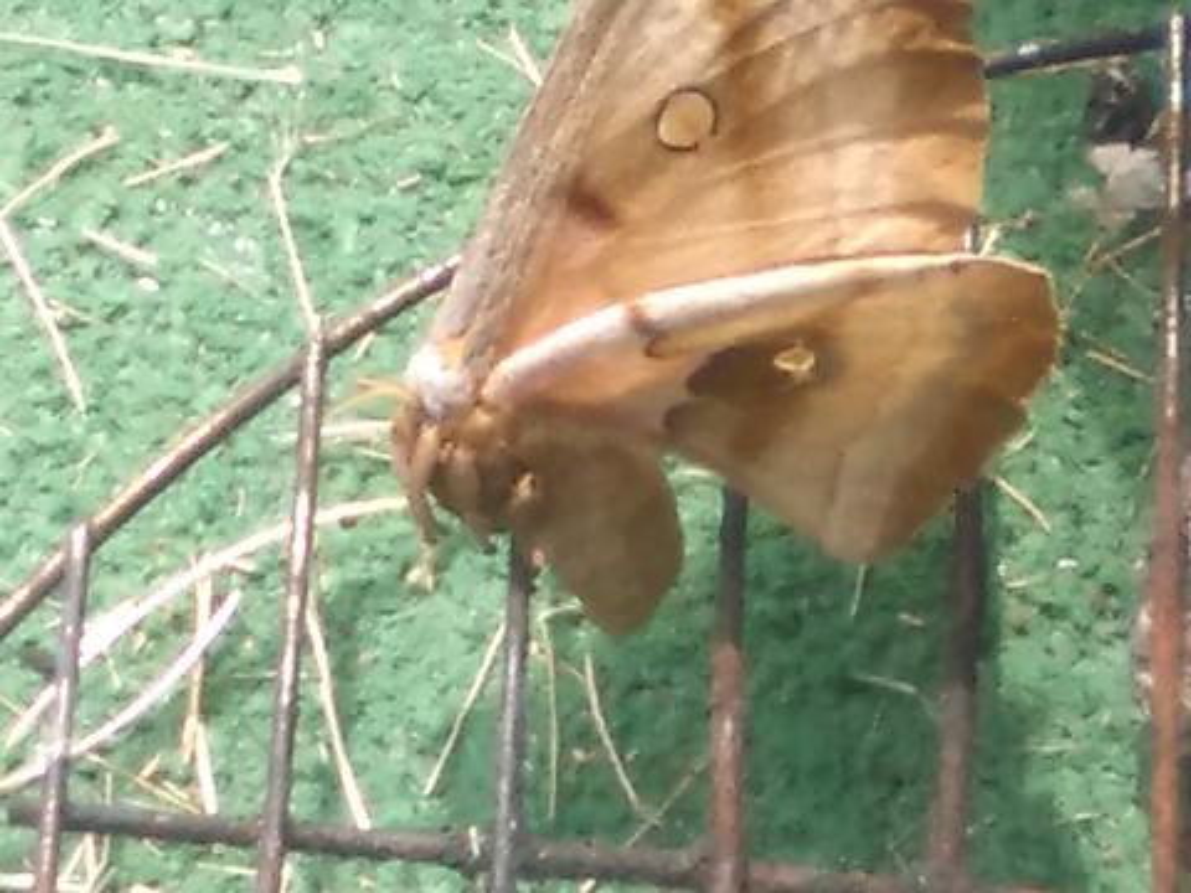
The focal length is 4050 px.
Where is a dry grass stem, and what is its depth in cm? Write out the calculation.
Position in the image: (333, 723)
Endpoints: (311, 601), (363, 829)
Size in pixels = sqrt((363 - 311)**2 + (829 - 601)**2) = 234 px
True size ~ 2.5 cm
Distance from the camera = focal length * true size / size in pixels = 4050 * 2.5 / 234 = 43.3 cm
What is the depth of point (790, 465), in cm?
38.7
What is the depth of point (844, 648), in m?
0.433
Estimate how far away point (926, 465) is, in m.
0.385
